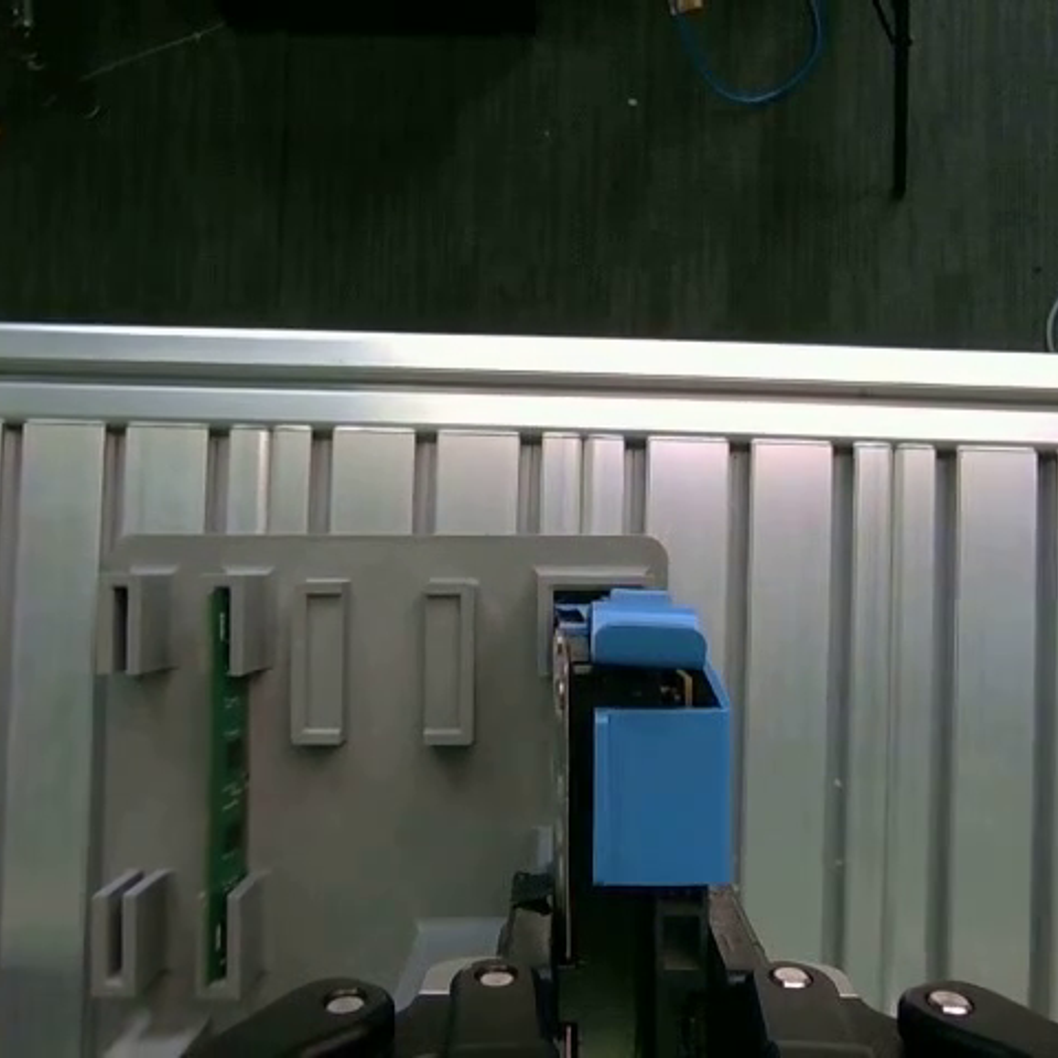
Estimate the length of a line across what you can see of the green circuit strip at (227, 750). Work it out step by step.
Real span ≈ 13.2 cm
Edge pixels: (224, 977), (230, 594)
Apparent span = √((230 - 224)² + (977 - 594)²) = 383 px
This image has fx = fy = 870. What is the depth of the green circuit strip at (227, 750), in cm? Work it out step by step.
Depth = focal length × real span / apparent span = 870 × 13.2 / 383 = 30.0 cm
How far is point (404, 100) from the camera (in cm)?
116.5
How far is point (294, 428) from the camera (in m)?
0.331
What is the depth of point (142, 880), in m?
0.308
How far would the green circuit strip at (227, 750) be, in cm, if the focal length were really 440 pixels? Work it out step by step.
Depth = focal length × real span / apparent span = 440 × 13.2 / 383 = 15.2 cm
